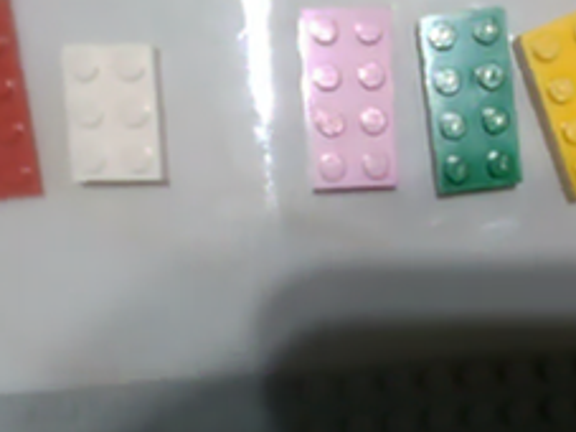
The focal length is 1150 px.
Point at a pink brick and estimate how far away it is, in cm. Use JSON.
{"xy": [346, 41], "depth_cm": 21.1}
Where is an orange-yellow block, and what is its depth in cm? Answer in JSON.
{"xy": [567, 49], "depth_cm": 21.4}
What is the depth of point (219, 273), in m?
0.222
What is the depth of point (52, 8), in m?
0.212
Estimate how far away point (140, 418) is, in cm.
22.5
